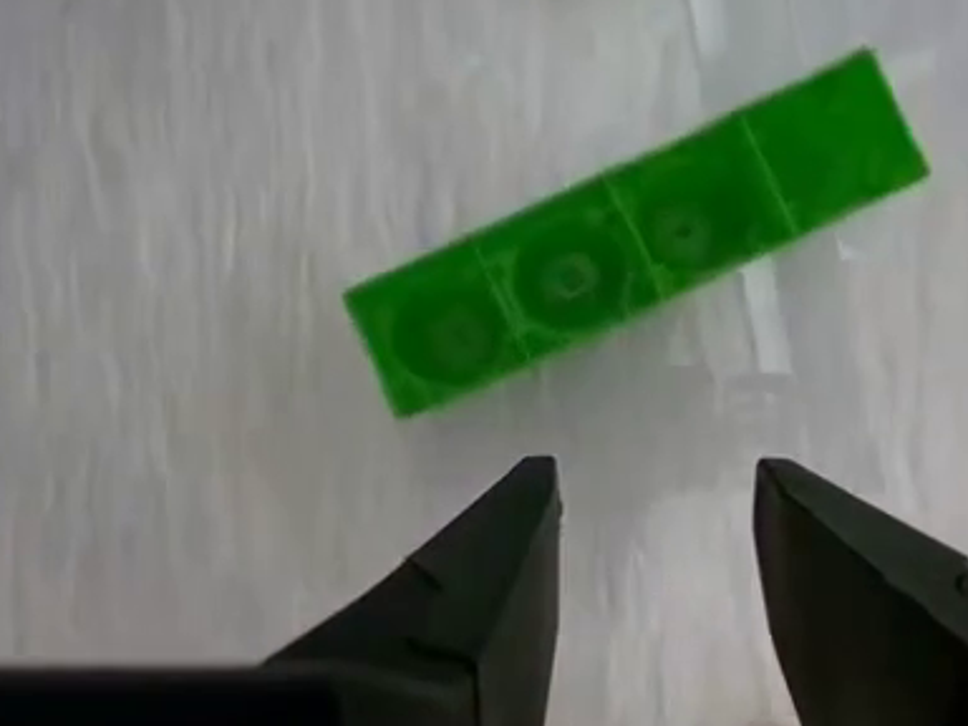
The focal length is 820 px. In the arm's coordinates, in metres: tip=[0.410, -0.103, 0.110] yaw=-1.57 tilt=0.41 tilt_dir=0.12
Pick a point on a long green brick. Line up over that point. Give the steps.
Long green brick: at (631, 230)
Spot straight below the gripper: (629, 449)
Error right in the image: about 0.000 m
Error up in the image: about 0.049 m
Image right, in the arm's axes = (cos(yaw), sin(yaw)) = (cos(-1.57), sin(-1.57)) = (0.001, -1.000)
Image up, in the arm's axes = (-sin(yaw), cos(yaw)) = (1.000, 0.001)
Move = error right * image right + error up * image up = 0.000 * (0.001, -1.000) + 0.049 * (1.000, 0.001) = (0.049, 0.000) m
New position = tip + move = (0.410, -0.103) + (0.049, 0.000) = (0.459, -0.103) m
Distance to move = sqrt(0.049^2 + 0.000^2) = 0.049 m
Lined up before moving (within 0.02 m)? 0.049 >= 0.02, so no
